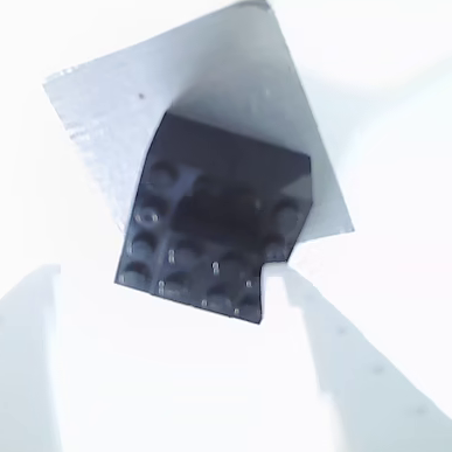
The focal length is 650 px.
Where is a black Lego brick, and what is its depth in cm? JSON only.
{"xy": [223, 201], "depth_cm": 11.9}
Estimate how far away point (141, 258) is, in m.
0.125
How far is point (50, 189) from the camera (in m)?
0.146
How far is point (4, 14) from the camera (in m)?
0.128
